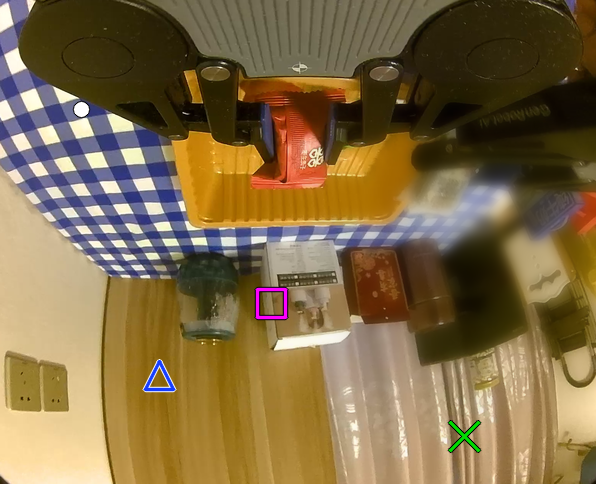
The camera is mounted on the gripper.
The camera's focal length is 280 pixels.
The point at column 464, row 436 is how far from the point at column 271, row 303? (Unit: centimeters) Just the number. 157.1
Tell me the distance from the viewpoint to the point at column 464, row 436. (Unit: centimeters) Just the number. 115.9
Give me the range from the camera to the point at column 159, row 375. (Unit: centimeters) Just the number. 52.8
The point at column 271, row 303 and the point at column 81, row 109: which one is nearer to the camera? point at column 81, row 109
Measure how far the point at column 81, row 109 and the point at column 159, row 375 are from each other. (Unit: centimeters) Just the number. 53.8
